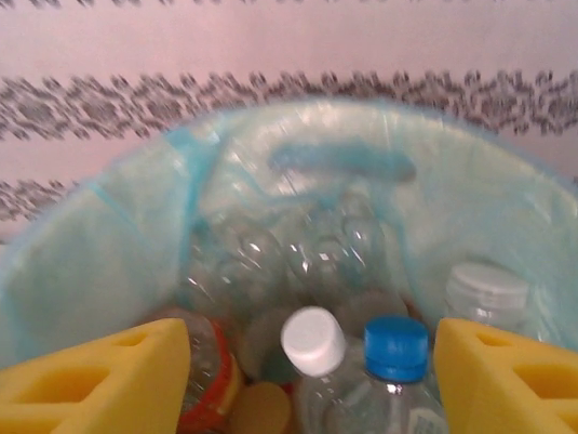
Quick check: width of the white cap at [313, 342]?
A: 31 mm
B: 18 mm
C: 10 mm
A: 31 mm
Tell me the distance from the viewpoint to the white cap at [313, 342].
A: 221 mm
B: 132 mm
A: 221 mm
How far does the camera sit from the blue-capped bottle at [392, 402]?
A: 320 mm
B: 205 mm
B: 205 mm
